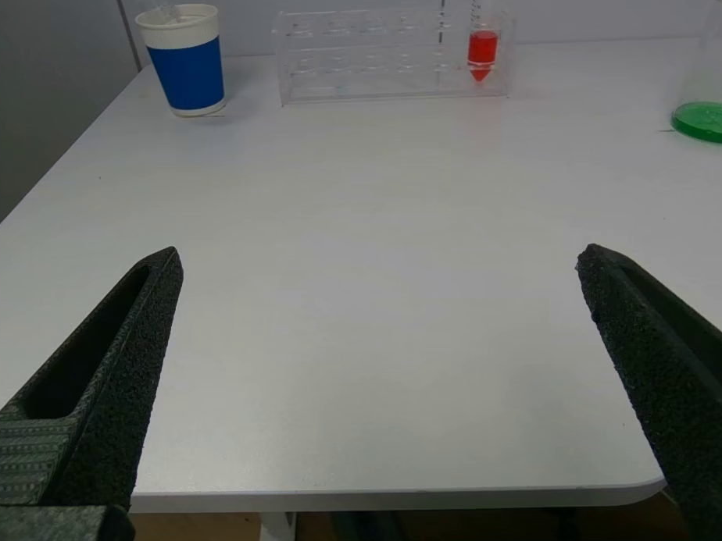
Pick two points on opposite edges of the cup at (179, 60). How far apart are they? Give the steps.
Real size ≈ 6.6 cm
Edge pixels: (153, 63), (220, 57)
Apparent size = √((220 − 153)² + (63 − 57)²) = 67 px
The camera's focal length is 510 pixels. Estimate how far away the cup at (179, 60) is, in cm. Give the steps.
Depth = focal length × real size / apparent size = 510 × 6.6 / 67 = 50.2 cm
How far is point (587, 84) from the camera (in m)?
0.540
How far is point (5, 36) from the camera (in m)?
0.717
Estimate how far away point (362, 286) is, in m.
0.313
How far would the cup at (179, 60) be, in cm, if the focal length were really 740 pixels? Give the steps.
Depth = focal length × real size / apparent size = 740 × 6.6 / 67 = 72.9 cm
